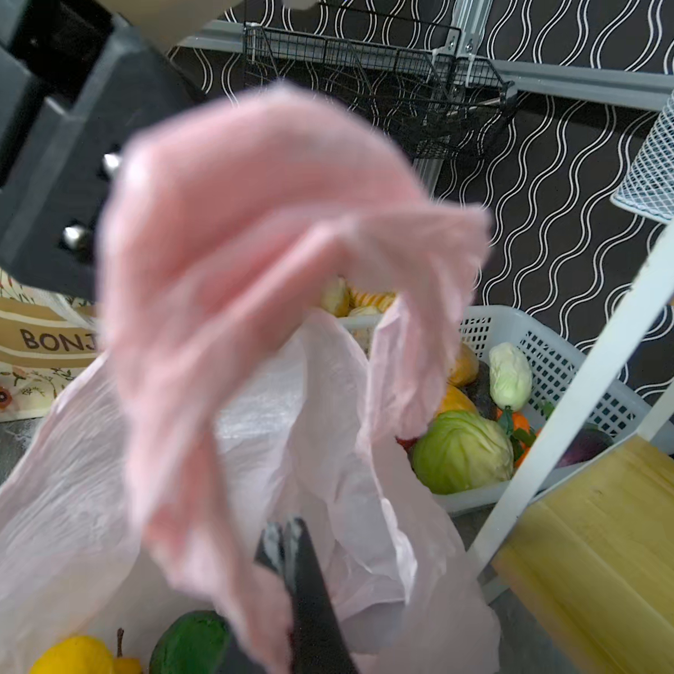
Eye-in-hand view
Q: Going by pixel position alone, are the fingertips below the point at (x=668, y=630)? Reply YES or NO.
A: NO
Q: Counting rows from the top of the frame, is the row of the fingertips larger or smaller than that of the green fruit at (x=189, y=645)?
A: smaller
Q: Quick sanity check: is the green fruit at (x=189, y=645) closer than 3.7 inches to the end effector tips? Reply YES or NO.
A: NO
